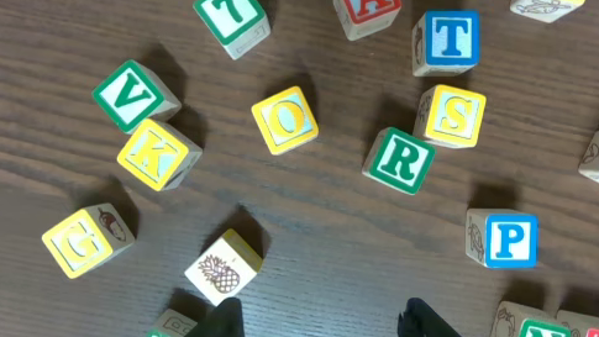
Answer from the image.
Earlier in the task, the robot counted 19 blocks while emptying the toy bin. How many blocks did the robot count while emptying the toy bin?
The robot counted 19 blocks.
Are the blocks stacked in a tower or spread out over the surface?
Spread out over the surface
Is the spot at pixel x=511, y=200 more than 0.5 m from where the picture was taken? (yes/no)
No
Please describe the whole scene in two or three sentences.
Many small toy blocks lie on a dark brown wood-grain surface. Most show a letter on a green, yellow, blue or red face, and one shows a pineapple picture. Two dark gripper tips reach in at the bottom edge of the photo.
How far does the spot at pixel x=104, y=151 sit from the pineapple cube at x=224, y=266?
~0.108 m
Quick one: depth of the pineapple cube at x=224, y=266?
Around 0.225 m.
In this picture, how far from the camera is the spot at pixel x=104, y=151?
0.256 m, roughly.
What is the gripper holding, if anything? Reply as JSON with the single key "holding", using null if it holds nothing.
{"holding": null}
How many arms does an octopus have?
Eight
